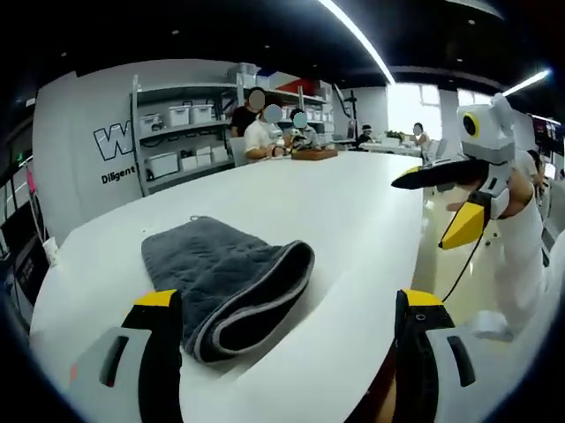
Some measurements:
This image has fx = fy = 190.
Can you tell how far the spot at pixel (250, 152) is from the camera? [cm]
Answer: 164.9
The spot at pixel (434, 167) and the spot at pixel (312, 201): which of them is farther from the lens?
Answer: spot at pixel (312, 201)
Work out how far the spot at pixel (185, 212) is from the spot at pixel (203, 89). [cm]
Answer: 240.2
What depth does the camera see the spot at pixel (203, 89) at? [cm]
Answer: 201.8
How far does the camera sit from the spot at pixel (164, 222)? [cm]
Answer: 48.6
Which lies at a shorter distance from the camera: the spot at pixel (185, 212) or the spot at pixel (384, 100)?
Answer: spot at pixel (185, 212)
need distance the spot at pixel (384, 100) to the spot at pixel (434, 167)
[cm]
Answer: 620.5
